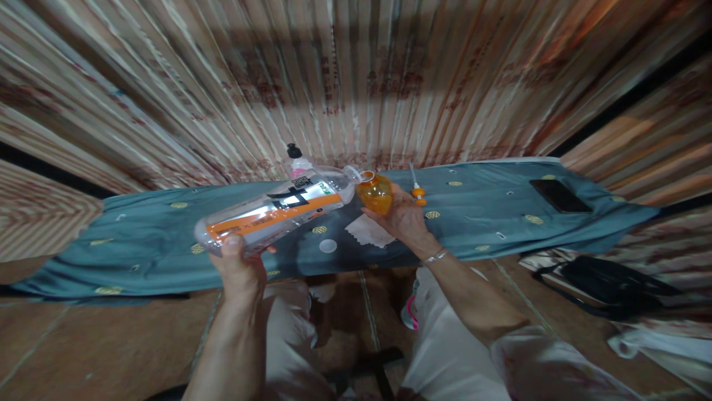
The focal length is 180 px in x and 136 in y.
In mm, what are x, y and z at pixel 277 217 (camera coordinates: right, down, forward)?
(-89, 20, 219)

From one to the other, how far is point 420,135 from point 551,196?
74.6 centimetres

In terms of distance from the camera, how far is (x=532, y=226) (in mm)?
452

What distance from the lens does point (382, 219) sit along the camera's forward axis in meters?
0.323

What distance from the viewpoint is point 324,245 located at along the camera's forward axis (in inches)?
16.33

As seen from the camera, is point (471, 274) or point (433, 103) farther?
point (433, 103)

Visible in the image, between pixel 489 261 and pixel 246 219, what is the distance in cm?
102.3

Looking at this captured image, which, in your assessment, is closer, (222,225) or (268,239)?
(222,225)

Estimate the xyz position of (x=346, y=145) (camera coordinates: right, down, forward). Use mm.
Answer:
(-23, -449, 1015)

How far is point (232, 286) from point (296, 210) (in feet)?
0.461

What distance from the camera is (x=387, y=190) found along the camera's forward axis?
1.037 feet

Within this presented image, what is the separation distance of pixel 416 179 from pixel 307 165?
350 millimetres

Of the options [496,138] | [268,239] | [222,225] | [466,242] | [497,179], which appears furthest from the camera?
[496,138]

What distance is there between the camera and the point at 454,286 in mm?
271

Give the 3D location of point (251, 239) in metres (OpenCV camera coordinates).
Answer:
(-0.120, 0.056, 0.216)

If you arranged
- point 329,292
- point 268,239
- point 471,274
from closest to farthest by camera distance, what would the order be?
point 268,239
point 471,274
point 329,292

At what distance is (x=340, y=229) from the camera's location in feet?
1.504

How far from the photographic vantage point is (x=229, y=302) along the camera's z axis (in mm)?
214

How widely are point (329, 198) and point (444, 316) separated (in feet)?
1.084

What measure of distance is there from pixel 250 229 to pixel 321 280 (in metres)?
0.680

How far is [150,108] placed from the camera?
731mm

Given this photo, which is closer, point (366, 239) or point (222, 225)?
point (222, 225)

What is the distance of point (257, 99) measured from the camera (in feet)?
2.413
